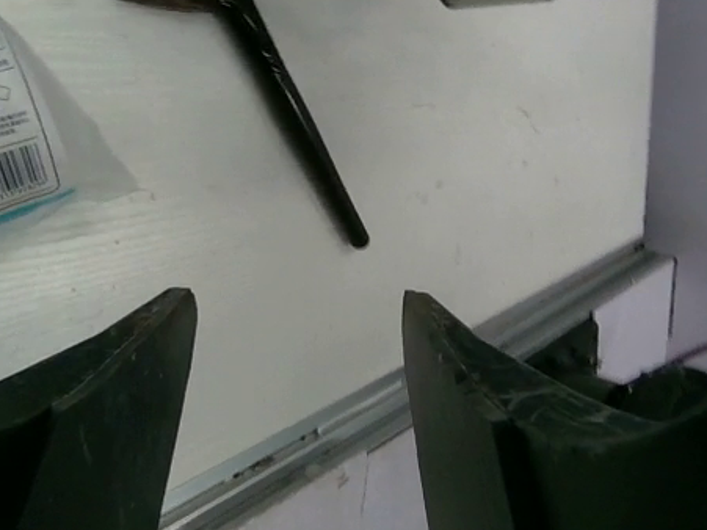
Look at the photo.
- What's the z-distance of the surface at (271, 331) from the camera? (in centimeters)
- 31 cm
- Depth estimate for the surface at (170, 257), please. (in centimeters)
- 26 cm
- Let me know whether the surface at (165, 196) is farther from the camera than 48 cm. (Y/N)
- N
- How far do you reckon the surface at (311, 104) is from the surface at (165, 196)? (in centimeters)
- 9 cm
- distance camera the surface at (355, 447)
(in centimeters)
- 37 cm
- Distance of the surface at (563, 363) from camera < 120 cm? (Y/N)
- Y
